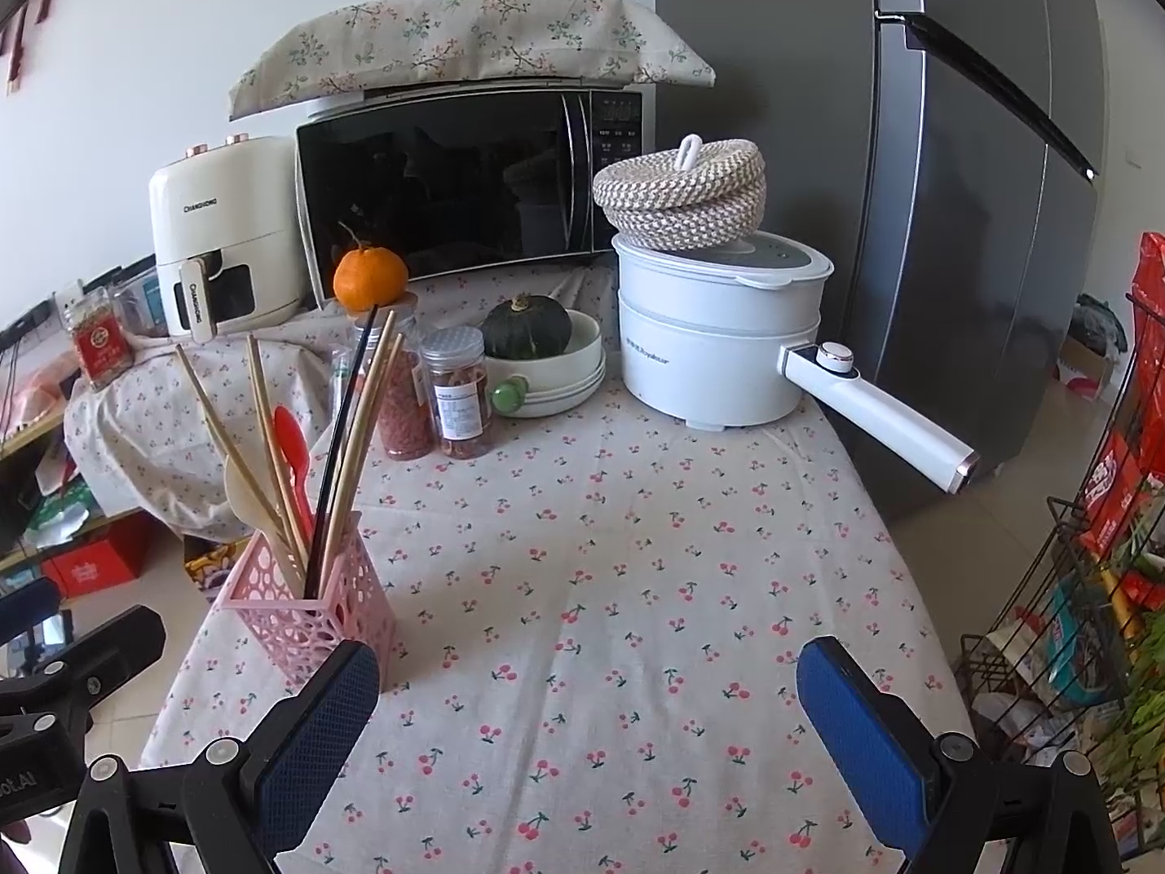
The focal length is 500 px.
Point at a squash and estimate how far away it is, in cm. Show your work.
Location: (538, 350)
Edges: (479, 326), (571, 326)
Apparent size = 571 − 479 = 92 px
Actual size ≈ 9.9 cm
Distance = focal length × actual size ÷ apparent size = 500 × 9.9 ÷ 92 = 53.8 cm
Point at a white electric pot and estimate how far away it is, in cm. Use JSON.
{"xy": [717, 333], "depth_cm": 43.3}
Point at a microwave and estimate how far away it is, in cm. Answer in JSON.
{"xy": [456, 178], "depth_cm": 51.4}
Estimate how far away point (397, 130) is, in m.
0.440
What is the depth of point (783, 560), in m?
0.380
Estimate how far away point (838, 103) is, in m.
0.410
